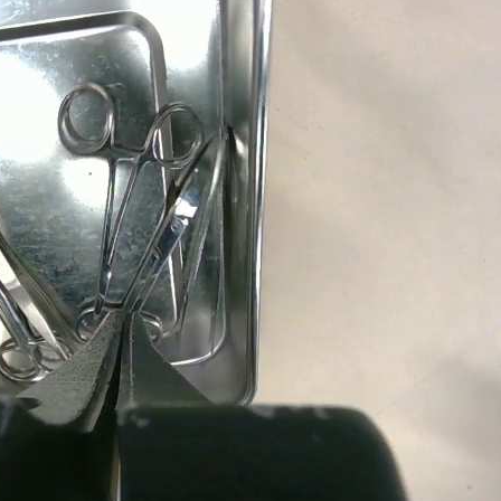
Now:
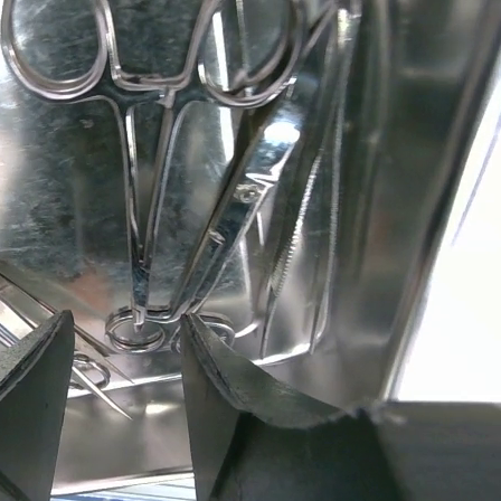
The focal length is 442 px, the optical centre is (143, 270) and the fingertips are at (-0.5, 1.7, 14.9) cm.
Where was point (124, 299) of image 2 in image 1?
[93, 292]
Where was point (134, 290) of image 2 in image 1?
[100, 285]
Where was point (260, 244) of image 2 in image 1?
[180, 262]
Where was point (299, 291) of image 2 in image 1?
[206, 300]
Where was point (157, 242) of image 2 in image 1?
[118, 251]
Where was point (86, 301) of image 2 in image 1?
[70, 291]
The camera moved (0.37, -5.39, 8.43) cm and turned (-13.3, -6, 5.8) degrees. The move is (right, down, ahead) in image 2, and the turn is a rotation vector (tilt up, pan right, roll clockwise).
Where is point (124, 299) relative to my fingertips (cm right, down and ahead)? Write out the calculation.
Match in image 1: (93, 292)
Lens distortion: small
Without the rotation = (93, 292) rotated by (13.3, 6, -5.8) degrees = (136, 191)
Disparity in y = 191 - 299 = -108 px
Pixels from centre = 191 - 270 = -79 px
Depth = (focal length * move down - pixels from centre * move ahead) / disparity = (442 * (-5.39) - (-79) * 8.43) / (-108) = (-2382.38 - (-665.97)) / (-108) = -1716.41 / (-108) = 15.9 cm
Right of the camera = (x - centre x) * depth / focal length = (124 - 143) * 15.9 / 442 = -0.7 cm
Down from the camera = (y - centre y) * depth / focal length = (299 - 270) * 15.9 / 442 = 1.0 cm
Offset = (right, down, depth) - fingertips = (-0.7, 1.0, 15.9) - (-0.5, 1.7, 14.9) = (-0.2, -0.7, 1.0) cm
Between the fingers? maybe
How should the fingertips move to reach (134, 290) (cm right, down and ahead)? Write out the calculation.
Match in image 1: (100, 285)
Lens distortion: small
Without the rotation = (100, 285) rotated by (13.3, 6, -5.8) degrees = (143, 183)
Disparity in y = 183 - 290 = -107 px
Pixels from centre = 183 - 270 = -87 px
Depth = (focal length * move down - pixels from centre * move ahead) / disparity = (442 * (-5.39) - (-87) * 8.43) / (-107) = (-2382.38 - (-733.41)) / (-107) = -1648.97 / (-107) = 15.4 cm
Right of the camera = (x - centre x) * depth / focal length = (134 - 143) * 15.4 / 442 = -0.3 cm
Down from the camera = (y - centre y) * depth / focal length = (290 - 270) * 15.4 / 442 = 0.7 cm
Offset = (right, down, depth) - fingertips = (-0.3, 0.7, 15.4) - (-0.5, 1.7, 14.9) = (0.2, -1.0, 0.5) cm
Between the fingers? maybe
